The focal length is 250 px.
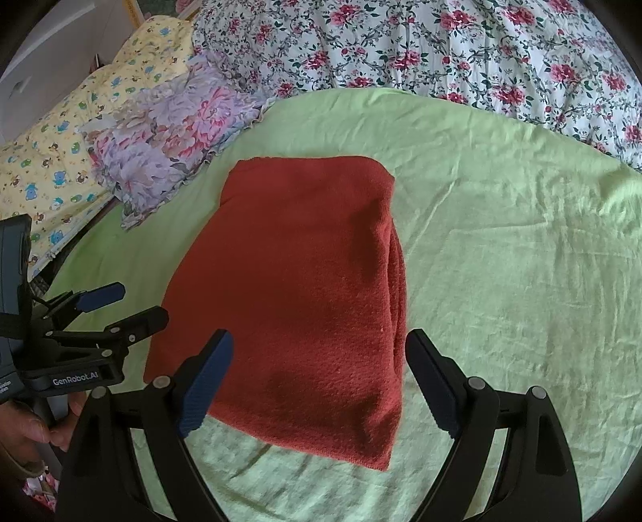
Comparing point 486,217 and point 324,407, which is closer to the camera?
point 324,407

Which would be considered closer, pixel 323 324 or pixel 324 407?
pixel 324 407

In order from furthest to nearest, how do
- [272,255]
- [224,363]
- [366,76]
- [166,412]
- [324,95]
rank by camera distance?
[324,95], [366,76], [272,255], [224,363], [166,412]

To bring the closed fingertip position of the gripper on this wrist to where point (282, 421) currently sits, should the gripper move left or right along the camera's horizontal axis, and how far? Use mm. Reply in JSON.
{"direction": "left", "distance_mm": 24}

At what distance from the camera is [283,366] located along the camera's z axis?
0.512ft

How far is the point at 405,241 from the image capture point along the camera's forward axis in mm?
229

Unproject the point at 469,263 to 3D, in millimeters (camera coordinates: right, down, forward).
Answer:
(140, -2, 199)

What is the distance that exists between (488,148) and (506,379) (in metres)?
0.279

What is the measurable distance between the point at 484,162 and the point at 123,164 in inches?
24.30

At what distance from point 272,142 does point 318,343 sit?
1.160 ft

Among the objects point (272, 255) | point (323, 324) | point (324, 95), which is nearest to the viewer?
point (323, 324)

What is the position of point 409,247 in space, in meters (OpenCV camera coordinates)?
(0.087, -0.017, 0.225)

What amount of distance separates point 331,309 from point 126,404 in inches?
5.39

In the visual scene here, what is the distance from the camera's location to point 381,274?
0.168m

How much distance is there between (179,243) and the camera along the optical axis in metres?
0.326

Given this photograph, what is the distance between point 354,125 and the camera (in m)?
0.337

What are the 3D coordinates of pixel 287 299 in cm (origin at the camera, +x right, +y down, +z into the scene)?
(-2.3, 2.6, 18.4)

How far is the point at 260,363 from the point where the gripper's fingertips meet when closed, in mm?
62

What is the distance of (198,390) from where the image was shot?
0.073 meters

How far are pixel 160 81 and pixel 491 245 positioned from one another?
71.6cm

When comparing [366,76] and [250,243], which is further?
[366,76]

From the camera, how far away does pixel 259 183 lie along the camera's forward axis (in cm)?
29.4

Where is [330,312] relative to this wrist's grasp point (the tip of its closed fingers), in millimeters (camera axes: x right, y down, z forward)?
(8, -4, 38)

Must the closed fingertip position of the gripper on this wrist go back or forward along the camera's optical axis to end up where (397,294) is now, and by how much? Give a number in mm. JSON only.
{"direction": "forward", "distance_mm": 49}

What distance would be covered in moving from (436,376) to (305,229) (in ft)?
0.567

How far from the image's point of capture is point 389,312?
0.519 ft

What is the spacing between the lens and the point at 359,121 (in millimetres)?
339
